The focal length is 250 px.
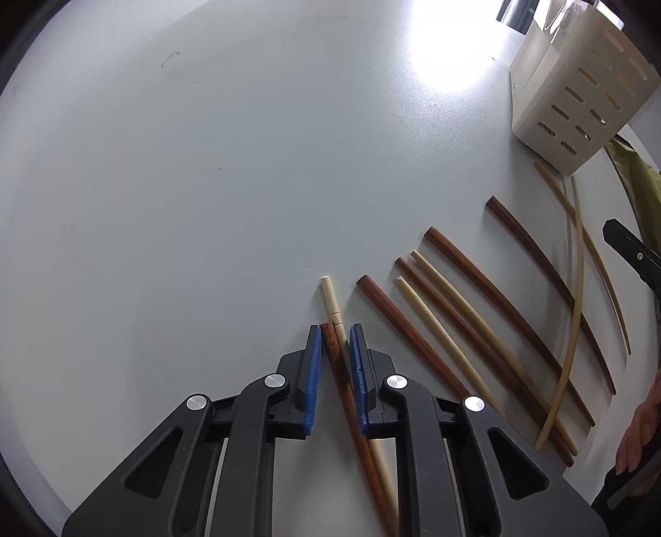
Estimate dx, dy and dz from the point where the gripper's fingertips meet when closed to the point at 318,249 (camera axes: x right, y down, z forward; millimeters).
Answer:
(-7, -49, 9)

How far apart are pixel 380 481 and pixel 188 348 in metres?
0.133

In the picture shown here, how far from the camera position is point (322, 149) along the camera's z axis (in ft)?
0.508

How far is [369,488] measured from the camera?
0.108m

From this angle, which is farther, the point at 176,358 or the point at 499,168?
the point at 499,168

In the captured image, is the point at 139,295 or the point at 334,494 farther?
the point at 139,295

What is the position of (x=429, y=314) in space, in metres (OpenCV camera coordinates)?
(0.052, 0.021, 0.129)

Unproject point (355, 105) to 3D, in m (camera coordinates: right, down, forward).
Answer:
(0.018, -0.132, 0.166)

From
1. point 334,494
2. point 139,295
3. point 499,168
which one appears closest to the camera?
point 334,494

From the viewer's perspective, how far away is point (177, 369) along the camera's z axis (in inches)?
4.85

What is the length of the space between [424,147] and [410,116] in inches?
1.34

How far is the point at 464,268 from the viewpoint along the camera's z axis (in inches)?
5.32

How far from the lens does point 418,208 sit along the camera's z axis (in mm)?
145

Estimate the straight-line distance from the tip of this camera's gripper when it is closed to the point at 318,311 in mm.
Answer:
18

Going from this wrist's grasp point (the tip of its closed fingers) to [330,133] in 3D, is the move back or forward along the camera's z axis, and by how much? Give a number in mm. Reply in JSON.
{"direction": "forward", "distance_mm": 28}

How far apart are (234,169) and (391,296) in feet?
0.423

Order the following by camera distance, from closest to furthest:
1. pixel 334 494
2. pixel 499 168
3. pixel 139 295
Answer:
1. pixel 334 494
2. pixel 139 295
3. pixel 499 168

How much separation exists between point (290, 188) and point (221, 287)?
72 mm

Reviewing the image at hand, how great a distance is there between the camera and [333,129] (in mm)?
159

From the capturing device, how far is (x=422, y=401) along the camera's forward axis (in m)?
0.068

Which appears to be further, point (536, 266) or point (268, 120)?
point (268, 120)

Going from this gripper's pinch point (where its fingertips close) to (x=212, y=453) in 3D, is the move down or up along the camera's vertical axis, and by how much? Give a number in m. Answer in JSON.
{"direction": "down", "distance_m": 0.020}

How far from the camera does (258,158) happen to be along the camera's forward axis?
15.3 cm

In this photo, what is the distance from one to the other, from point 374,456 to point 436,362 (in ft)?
0.203

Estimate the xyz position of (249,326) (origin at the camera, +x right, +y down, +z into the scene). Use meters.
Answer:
(-0.045, 0.028, 0.130)

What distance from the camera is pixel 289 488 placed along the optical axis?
0.354ft

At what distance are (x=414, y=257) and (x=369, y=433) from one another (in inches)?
3.86
